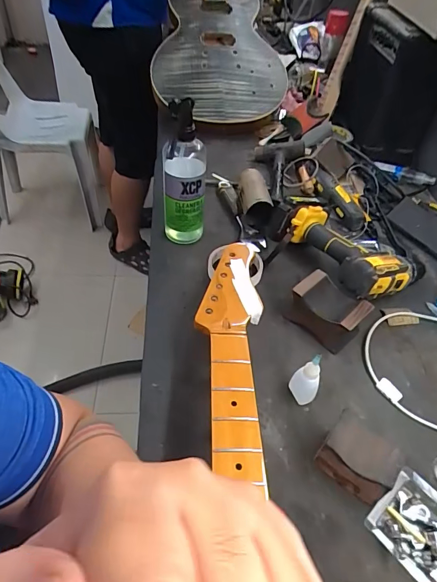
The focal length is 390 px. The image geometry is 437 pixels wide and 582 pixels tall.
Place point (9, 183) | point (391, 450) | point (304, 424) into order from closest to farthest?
point (391, 450)
point (304, 424)
point (9, 183)

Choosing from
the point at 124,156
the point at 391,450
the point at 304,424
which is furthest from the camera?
the point at 124,156

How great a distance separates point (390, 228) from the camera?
755 millimetres

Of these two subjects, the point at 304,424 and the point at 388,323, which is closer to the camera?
the point at 304,424

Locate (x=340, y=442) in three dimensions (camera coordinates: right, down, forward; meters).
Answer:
(0.124, 0.154, 0.401)

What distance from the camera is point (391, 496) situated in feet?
1.354

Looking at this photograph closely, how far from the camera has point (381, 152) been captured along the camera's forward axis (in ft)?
2.942

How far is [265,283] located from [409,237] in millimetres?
316

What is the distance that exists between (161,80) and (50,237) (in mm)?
1077

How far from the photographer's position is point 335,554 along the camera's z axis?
1.227 feet

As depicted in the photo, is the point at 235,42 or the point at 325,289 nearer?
the point at 325,289

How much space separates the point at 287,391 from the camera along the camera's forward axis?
0.497 m

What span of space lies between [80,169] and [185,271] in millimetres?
1231

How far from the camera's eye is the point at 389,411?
489 millimetres

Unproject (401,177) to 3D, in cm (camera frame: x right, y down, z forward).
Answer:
(40.5, -25.3, 87.5)

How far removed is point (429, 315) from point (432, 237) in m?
0.193

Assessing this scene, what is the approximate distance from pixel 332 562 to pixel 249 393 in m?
0.170

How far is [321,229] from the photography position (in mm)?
630

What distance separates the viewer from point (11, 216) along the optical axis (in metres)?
1.872

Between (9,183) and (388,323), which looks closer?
(388,323)

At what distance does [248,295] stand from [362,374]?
18.3 cm

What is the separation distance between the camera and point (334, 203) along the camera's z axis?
0.762 metres

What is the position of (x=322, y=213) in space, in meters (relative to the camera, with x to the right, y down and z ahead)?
(0.171, -0.127, 0.646)
